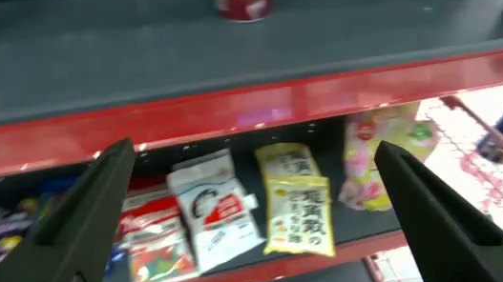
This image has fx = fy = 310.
Depth of the snack bags from the viewer? 0.666 m
In the real world, how wide is the snack bags? 0.127 m
